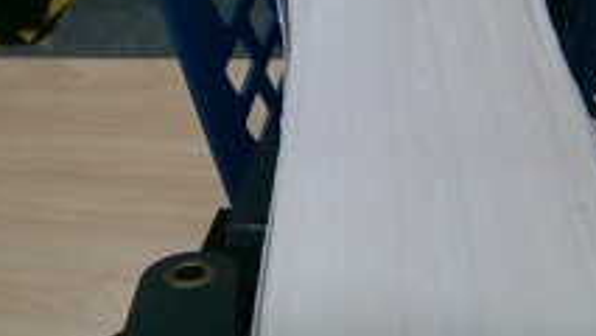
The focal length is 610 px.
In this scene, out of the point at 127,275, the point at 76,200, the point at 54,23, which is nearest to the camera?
the point at 127,275

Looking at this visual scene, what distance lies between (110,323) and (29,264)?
7.9 cm

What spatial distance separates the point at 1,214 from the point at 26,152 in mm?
49

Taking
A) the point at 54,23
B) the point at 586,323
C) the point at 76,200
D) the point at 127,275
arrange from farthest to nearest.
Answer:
the point at 54,23 → the point at 76,200 → the point at 127,275 → the point at 586,323

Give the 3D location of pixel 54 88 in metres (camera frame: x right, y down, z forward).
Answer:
(-0.187, -0.063, 0.485)

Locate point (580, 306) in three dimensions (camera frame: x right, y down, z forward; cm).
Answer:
(3.1, 1.5, 6.5)

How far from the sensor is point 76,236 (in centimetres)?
41.2

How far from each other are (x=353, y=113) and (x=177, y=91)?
1.245 feet

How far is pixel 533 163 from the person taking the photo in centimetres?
7.6

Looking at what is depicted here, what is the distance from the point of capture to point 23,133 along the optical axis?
0.471m

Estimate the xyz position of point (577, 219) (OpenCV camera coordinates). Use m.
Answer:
(0.034, 0.006, 0.071)

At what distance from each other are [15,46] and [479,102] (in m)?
1.583

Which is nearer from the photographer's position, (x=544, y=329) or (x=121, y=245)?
(x=544, y=329)

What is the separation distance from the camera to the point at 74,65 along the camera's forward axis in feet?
1.608

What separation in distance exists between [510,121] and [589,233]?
0.060 ft

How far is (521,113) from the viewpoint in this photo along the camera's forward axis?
0.080 m

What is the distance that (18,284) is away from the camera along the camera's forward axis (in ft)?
1.335

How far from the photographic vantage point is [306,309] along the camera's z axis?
2.73 inches

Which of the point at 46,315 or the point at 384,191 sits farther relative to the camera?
the point at 46,315

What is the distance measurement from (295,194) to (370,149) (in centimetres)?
1.2

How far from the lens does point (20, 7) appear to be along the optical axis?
5.003ft

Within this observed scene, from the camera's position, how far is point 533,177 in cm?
7.5
